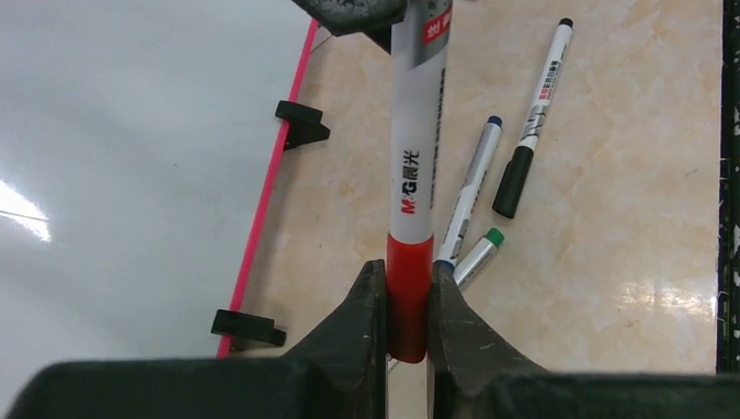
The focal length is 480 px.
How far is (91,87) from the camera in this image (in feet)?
0.988

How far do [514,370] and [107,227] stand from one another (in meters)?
0.259

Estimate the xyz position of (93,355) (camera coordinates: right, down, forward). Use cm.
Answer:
(-13.7, 7.3, 24.5)

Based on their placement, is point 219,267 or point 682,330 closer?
point 682,330

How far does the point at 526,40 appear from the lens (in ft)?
1.008

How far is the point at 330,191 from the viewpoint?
31.9 cm

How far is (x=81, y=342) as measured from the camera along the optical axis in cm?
24.6

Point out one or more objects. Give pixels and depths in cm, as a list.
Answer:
- black-capped pen (534, 116): 26.1 cm
- marker (407, 171): 9.4 cm
- blue-tipped pen (474, 188): 25.1 cm
- green-tipped pen (481, 255): 23.5 cm

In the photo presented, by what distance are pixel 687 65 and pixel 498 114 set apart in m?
0.105

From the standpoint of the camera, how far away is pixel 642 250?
0.208 metres

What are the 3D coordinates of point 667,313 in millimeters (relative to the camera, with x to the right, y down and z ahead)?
(127, 44, 191)

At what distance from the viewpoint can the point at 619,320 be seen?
0.198 meters

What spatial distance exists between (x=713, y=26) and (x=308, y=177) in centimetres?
26.2

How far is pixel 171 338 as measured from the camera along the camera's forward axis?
0.259 meters

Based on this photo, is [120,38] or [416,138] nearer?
[416,138]

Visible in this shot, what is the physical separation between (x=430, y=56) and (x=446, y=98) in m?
0.241

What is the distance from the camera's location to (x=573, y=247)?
0.224 meters

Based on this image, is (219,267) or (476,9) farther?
(476,9)
